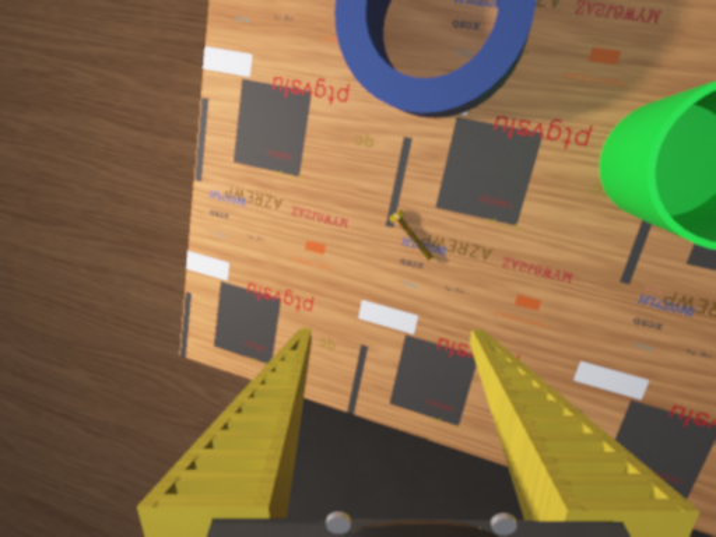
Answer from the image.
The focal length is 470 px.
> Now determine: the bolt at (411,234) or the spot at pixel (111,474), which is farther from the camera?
the spot at pixel (111,474)
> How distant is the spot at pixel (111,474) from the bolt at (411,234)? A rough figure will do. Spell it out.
one thousand five hundred fifty-seven millimetres
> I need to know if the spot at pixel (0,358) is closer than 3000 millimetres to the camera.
yes
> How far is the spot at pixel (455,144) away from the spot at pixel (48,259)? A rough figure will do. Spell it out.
one thousand four hundred one millimetres
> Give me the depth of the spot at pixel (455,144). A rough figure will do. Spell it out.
three hundred twenty-five millimetres
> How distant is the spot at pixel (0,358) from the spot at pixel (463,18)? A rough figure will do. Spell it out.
one thousand seven hundred sixty millimetres
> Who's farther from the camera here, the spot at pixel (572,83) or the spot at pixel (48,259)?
the spot at pixel (48,259)
